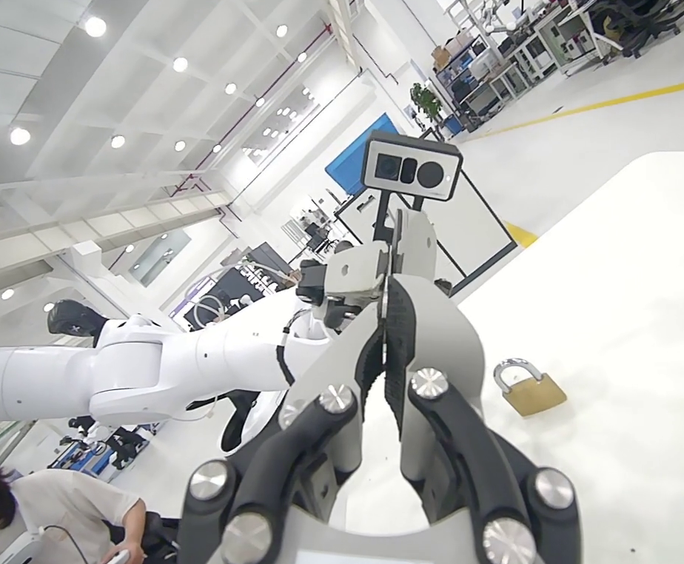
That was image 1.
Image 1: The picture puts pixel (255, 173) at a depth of 597 centimetres.
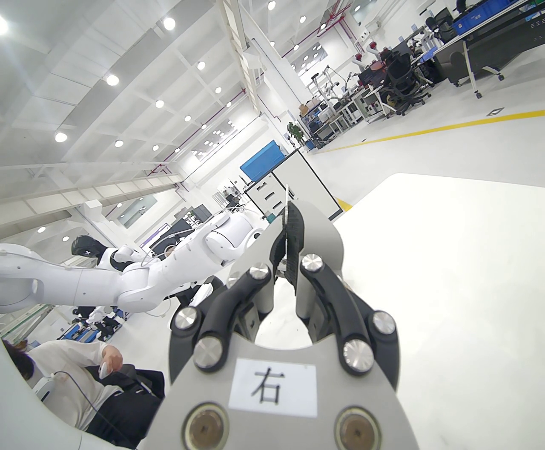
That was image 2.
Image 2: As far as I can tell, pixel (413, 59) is 379 centimetres from the camera.
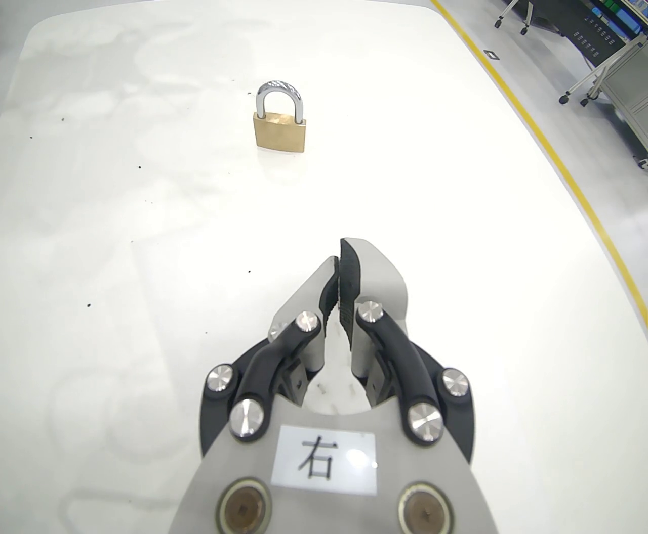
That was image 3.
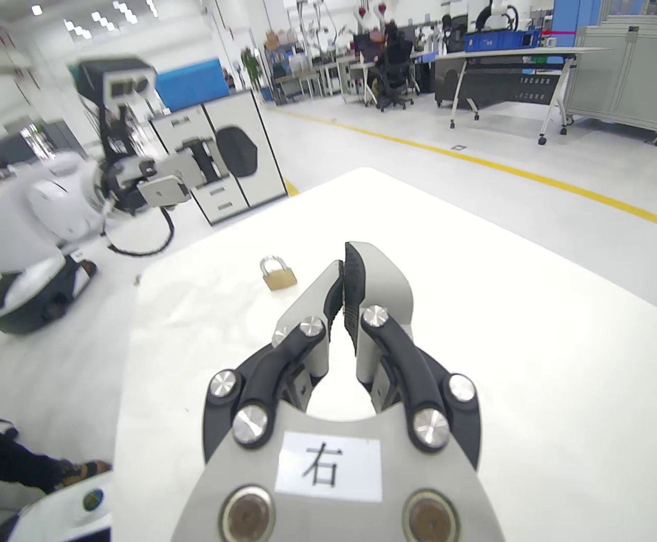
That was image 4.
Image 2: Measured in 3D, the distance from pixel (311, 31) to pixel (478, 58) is 482 centimetres.
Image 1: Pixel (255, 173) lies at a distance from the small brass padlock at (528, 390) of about 617 centimetres.
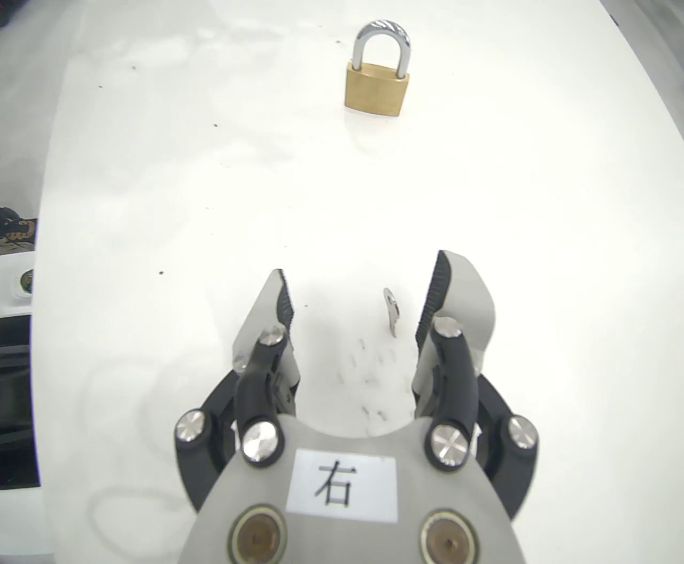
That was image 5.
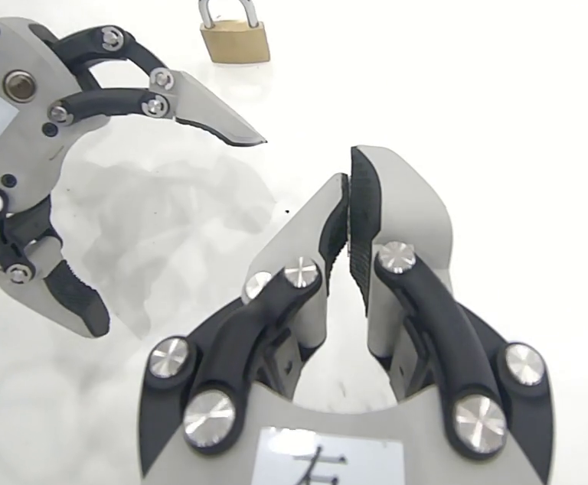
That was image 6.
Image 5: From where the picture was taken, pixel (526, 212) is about 18 centimetres away.
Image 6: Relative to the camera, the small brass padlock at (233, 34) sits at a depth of 24 centimetres.
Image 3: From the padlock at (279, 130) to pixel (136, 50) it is 21 centimetres.
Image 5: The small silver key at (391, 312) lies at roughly 16 centimetres from the camera.
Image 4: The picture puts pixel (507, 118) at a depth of 275 centimetres.
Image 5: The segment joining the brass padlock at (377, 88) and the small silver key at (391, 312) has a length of 16 centimetres.
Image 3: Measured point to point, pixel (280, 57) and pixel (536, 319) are 38 centimetres apart.
